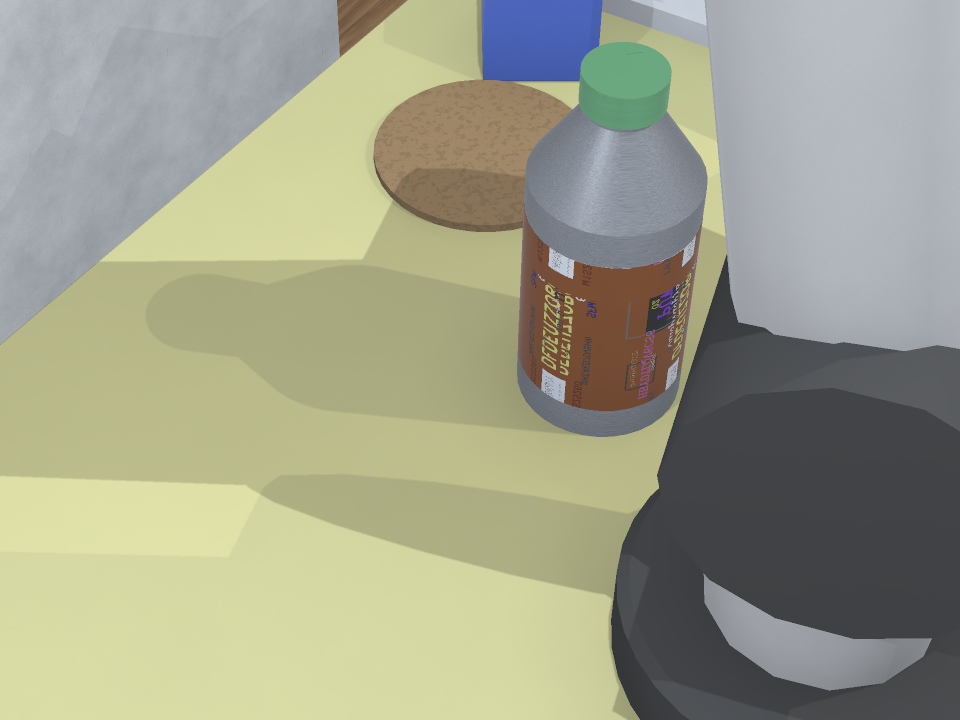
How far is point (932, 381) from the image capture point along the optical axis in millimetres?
454

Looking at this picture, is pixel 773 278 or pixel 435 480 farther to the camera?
pixel 435 480

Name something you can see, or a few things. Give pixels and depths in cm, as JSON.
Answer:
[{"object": "coaster", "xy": [464, 152], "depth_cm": 79.0}]

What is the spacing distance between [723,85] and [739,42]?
1.9cm

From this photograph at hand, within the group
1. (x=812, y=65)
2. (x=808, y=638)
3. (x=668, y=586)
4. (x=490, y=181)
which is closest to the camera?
(x=812, y=65)

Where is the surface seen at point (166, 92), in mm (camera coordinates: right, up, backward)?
(-220, 188, -1278)

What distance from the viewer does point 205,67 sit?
4.282 ft

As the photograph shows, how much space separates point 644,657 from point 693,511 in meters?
0.096

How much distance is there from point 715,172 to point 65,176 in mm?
577

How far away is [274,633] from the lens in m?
0.625

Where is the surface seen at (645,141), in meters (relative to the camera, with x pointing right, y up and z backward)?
(0.055, 0.072, -0.604)

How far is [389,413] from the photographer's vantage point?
69.3cm

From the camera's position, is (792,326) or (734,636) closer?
(792,326)

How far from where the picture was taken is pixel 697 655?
1.902ft

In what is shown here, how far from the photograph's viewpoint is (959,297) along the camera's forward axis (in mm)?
453

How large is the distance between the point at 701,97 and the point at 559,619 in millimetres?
294

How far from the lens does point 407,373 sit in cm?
70.7

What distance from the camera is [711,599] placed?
58.7 centimetres
